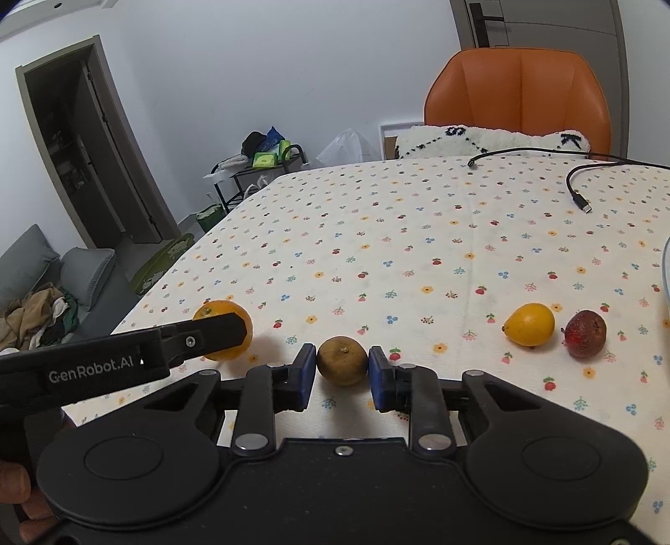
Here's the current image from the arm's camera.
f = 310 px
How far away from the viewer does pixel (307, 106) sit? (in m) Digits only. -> 1.61
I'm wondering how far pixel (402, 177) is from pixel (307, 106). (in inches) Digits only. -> 60
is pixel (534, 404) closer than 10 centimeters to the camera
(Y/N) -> Y
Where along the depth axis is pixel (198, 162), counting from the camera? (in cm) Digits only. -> 215
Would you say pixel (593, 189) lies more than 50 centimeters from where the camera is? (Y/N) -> N
